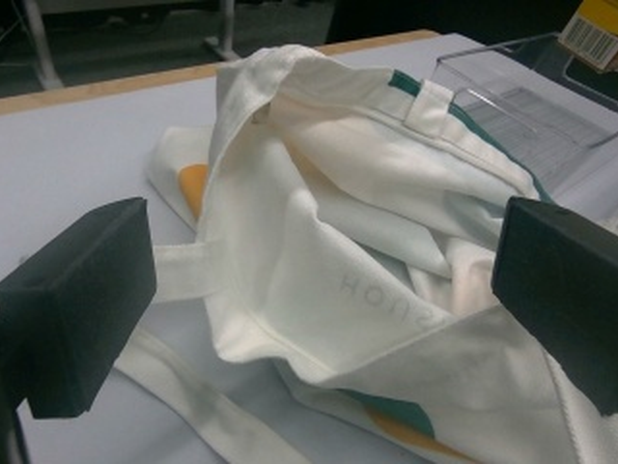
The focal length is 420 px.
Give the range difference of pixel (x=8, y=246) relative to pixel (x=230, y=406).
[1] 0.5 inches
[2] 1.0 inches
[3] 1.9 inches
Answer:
3
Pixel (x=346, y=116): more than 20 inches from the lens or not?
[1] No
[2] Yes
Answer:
1
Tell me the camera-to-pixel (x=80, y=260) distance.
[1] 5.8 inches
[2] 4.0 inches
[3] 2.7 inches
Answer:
3
